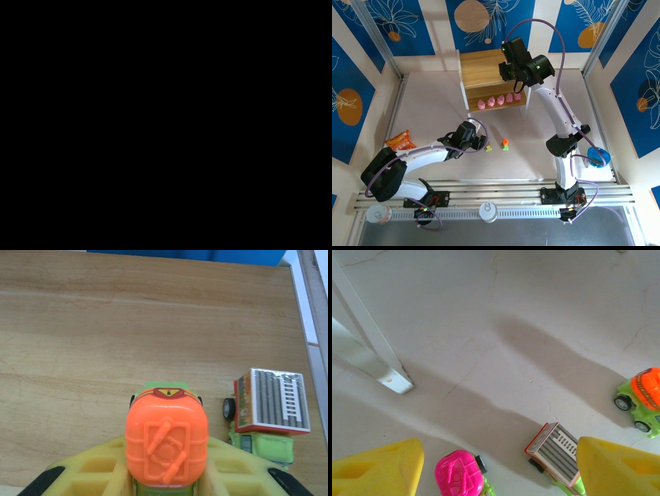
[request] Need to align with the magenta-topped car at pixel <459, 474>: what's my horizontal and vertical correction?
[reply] 2.3 cm to the left, then 3.2 cm down
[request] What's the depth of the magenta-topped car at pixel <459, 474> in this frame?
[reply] 11.7 cm
